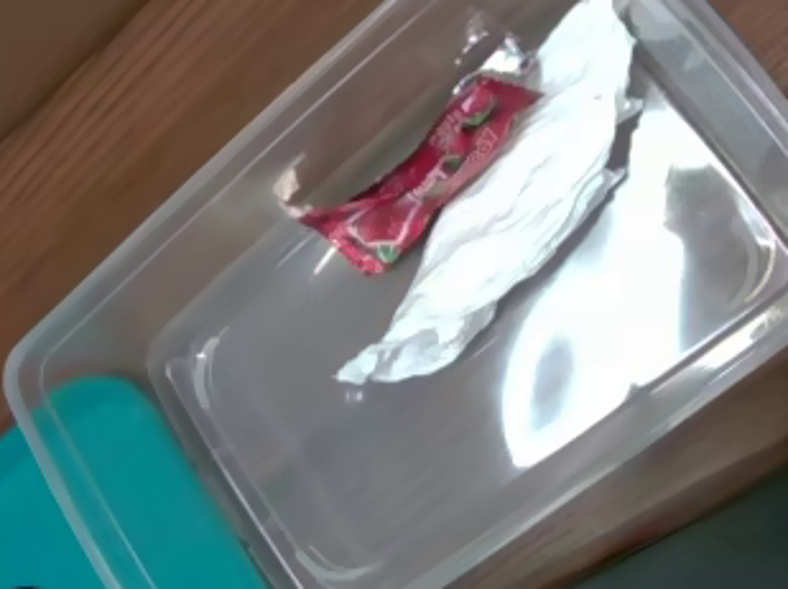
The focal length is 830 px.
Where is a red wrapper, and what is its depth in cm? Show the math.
Pixel: (406, 182)
Endpoints: (333, 243), (535, 92)
Span in the image = √((535 - 333)² + (243 - 92)²) = 252 px
Real span ≈ 12.1 cm
Depth = focal length × real span / span in the image = 830 × 12.1 / 252 = 39.9 cm
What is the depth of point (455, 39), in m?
0.37
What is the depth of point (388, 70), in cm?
34.9
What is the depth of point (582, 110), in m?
0.35
